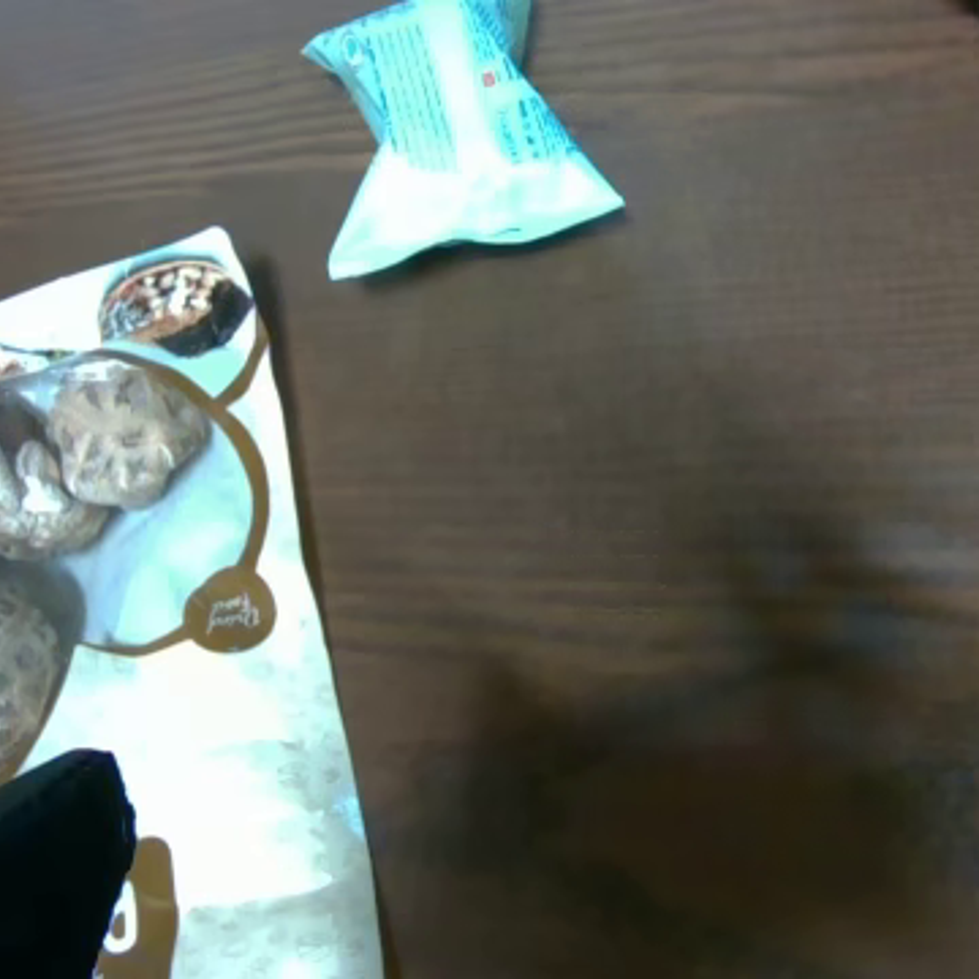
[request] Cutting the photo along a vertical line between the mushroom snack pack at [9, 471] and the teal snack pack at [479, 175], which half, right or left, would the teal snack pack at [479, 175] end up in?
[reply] right
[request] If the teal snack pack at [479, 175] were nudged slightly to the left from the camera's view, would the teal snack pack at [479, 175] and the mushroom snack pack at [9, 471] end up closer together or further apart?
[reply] closer together
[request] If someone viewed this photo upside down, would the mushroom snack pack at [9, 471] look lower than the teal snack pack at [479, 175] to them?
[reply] no
